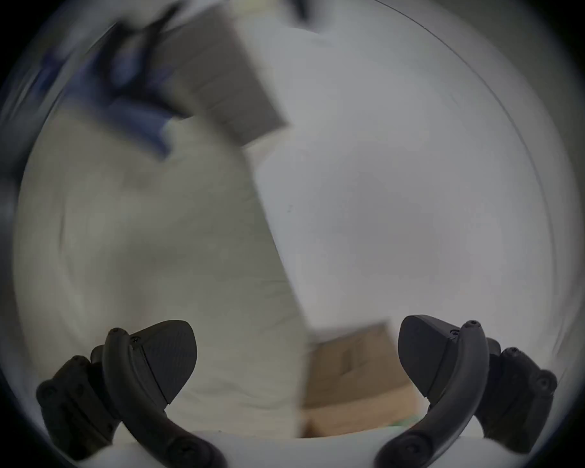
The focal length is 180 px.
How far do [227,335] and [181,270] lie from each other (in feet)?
0.705

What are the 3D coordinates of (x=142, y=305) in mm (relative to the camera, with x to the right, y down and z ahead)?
(-307, 145, 273)

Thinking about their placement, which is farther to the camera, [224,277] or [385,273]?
[385,273]

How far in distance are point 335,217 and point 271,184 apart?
49.9 cm

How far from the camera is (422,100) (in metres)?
0.885

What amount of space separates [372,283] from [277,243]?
0.647 m

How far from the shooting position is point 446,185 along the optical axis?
34.36 inches

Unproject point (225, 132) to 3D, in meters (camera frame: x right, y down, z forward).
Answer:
(-0.422, -0.638, 0.995)

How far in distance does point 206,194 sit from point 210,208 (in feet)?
0.220

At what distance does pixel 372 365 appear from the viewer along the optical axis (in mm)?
640

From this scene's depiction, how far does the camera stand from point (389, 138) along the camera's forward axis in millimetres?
988

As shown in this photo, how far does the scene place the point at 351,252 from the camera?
107.6 cm

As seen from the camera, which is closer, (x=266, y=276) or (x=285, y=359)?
(x=285, y=359)

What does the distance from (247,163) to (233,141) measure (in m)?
0.225

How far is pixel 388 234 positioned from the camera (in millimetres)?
1007

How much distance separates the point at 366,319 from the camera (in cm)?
104.6

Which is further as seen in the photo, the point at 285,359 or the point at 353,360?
the point at 353,360

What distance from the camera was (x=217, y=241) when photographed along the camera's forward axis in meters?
0.612

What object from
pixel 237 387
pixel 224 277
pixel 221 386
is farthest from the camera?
pixel 224 277

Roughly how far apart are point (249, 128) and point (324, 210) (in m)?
0.737

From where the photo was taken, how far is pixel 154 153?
1.502 ft

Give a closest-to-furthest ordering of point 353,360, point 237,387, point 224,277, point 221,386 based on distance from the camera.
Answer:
1. point 221,386
2. point 237,387
3. point 224,277
4. point 353,360

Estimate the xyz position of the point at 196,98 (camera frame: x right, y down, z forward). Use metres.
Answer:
(-0.476, -0.666, 0.656)
